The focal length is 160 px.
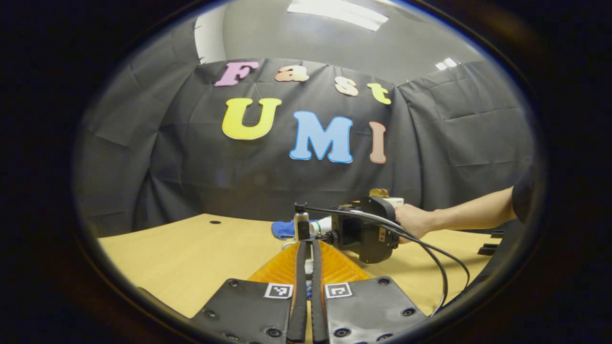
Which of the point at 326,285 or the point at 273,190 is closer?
the point at 326,285

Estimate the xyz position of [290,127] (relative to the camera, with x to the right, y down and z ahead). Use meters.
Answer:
(-0.114, -0.317, 0.871)

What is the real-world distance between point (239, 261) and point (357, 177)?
0.824m

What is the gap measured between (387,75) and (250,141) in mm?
1625

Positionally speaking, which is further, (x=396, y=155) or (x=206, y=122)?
(x=396, y=155)

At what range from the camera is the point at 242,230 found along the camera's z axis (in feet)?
1.999

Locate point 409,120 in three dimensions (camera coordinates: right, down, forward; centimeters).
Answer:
(82.8, -51.7, 101.5)

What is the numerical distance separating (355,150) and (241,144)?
2.270 ft

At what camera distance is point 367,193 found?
945mm

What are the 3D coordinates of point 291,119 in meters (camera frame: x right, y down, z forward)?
(-0.111, -0.380, 0.876)

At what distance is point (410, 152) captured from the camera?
97.3cm

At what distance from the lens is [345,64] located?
112.1cm

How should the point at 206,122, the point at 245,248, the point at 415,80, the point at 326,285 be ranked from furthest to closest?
1. the point at 415,80
2. the point at 206,122
3. the point at 245,248
4. the point at 326,285

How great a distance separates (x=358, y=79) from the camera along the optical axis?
41.46 inches

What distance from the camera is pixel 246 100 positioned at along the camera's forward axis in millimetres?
827

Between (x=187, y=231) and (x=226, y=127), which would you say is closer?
(x=187, y=231)

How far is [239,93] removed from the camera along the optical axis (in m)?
0.823

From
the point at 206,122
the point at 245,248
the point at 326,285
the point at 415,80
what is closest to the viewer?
the point at 326,285

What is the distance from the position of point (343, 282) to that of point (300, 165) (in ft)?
2.668

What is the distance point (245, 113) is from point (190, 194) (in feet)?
2.172

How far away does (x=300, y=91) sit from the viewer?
917 millimetres

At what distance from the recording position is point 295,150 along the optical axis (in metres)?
0.866

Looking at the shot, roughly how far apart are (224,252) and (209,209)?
528mm
